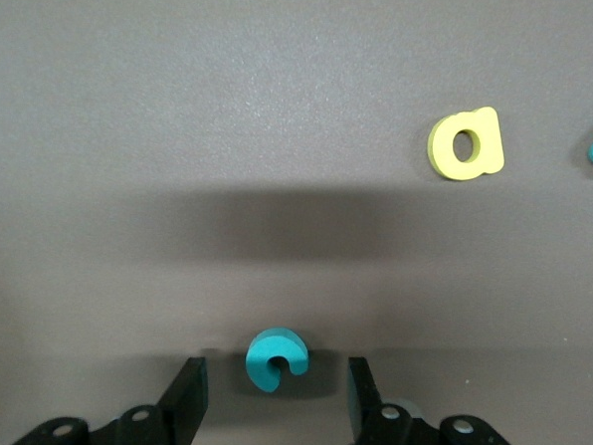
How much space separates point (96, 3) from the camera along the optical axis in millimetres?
143

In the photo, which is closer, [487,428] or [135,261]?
[487,428]

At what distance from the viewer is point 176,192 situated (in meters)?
0.153

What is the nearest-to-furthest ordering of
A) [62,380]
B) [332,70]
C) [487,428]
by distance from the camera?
1. [487,428]
2. [332,70]
3. [62,380]

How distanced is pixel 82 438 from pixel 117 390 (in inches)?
2.60

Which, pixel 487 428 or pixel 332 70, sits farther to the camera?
pixel 332 70

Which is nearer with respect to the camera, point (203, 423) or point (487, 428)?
point (487, 428)

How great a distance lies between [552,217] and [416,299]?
0.063 metres

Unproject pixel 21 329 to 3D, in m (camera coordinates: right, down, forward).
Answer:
(-0.116, 0.045, 0.162)

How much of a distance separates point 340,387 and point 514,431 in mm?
79

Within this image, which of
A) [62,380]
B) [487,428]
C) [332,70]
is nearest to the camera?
[487,428]

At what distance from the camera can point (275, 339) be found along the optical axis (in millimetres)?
153

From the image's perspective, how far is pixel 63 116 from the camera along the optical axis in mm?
149

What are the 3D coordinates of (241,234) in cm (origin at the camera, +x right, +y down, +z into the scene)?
(-2.2, 0.5, 15.4)

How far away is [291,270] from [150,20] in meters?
0.108

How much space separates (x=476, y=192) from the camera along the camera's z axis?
15.0cm

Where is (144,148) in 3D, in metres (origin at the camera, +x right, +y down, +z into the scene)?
(-0.059, -0.029, 0.150)

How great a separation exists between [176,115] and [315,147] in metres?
0.055

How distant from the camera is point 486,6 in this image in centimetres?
14.1

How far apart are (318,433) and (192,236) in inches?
4.00

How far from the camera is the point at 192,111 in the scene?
0.148m

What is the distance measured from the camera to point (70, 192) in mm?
153

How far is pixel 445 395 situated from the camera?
0.532 ft
